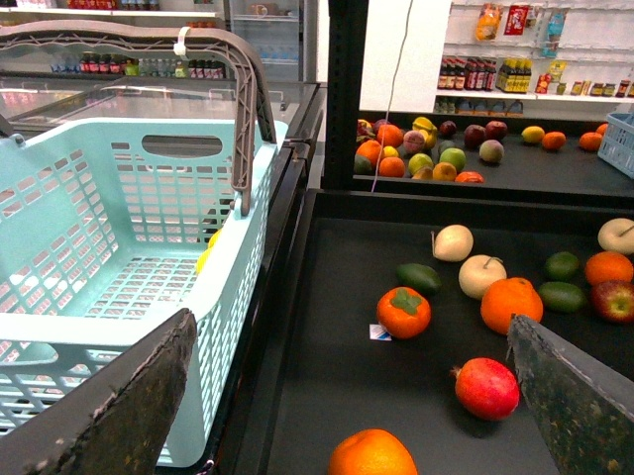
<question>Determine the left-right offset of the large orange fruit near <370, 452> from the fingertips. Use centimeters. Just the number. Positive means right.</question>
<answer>+4.8</answer>
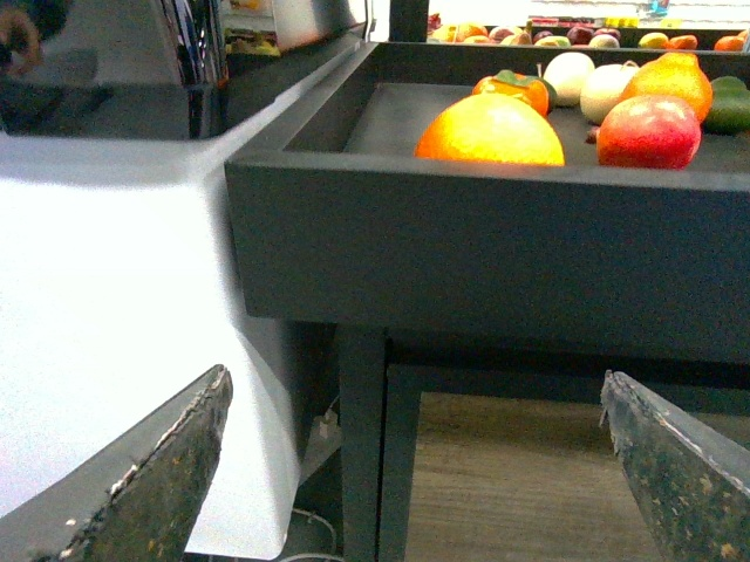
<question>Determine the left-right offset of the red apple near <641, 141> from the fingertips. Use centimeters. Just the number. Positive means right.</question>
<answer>+18.9</answer>
